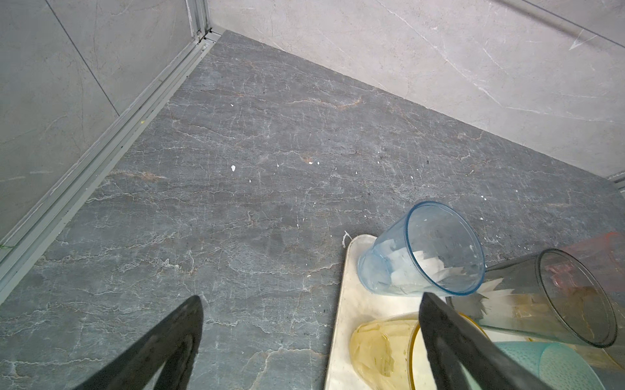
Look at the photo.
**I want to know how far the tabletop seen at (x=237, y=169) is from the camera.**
~35.1 centimetres

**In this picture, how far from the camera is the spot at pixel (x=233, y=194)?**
~33.0 centimetres

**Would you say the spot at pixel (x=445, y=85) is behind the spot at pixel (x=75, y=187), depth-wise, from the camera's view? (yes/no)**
yes

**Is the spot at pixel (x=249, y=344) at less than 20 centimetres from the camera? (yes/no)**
no

